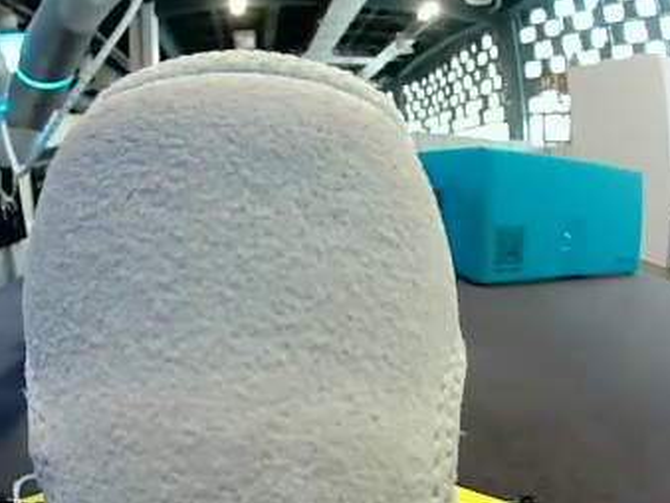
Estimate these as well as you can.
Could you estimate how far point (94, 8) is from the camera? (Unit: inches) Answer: 15.4in or so.
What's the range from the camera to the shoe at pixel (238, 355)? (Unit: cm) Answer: The camera is 4.7cm from the shoe at pixel (238, 355).
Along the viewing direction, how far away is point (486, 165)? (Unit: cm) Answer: Its depth is about 39.4cm.
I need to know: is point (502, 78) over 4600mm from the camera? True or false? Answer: True
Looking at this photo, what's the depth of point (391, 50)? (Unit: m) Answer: Looks like 7.146m.
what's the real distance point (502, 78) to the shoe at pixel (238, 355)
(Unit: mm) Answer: Looks like 6885mm.
